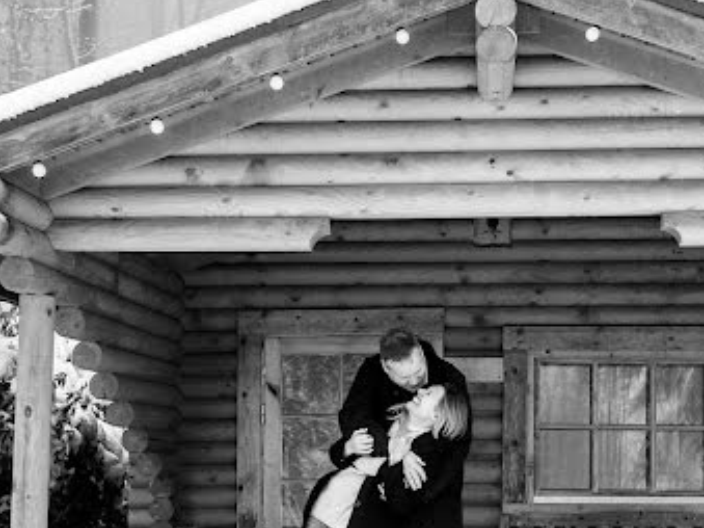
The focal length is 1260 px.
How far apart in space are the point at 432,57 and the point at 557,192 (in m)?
0.96

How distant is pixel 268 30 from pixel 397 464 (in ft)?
7.97

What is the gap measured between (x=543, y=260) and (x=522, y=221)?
343 millimetres

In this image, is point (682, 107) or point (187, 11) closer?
point (682, 107)

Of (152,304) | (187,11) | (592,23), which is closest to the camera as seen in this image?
(592,23)

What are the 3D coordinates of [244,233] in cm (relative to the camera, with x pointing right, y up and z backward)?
(-57, 16, -693)

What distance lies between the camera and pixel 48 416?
23.1 ft

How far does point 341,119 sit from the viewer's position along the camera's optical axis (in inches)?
266

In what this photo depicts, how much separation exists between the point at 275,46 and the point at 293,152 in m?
0.61

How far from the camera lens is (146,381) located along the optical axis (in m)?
8.78

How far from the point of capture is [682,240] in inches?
263

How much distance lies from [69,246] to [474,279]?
10.9 ft

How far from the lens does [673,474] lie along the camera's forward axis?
9.07m

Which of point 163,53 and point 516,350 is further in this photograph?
point 516,350

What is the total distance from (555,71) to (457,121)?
57 centimetres

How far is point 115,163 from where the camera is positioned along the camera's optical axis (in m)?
6.93

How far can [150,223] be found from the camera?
23.1 feet

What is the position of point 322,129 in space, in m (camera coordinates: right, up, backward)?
(-0.14, 0.70, -6.83)

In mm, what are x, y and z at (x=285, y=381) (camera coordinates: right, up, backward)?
(-491, -881, -9505)

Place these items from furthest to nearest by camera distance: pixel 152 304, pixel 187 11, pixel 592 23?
pixel 187 11
pixel 152 304
pixel 592 23

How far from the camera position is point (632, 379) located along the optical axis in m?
9.23

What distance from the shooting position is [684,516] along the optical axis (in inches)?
351
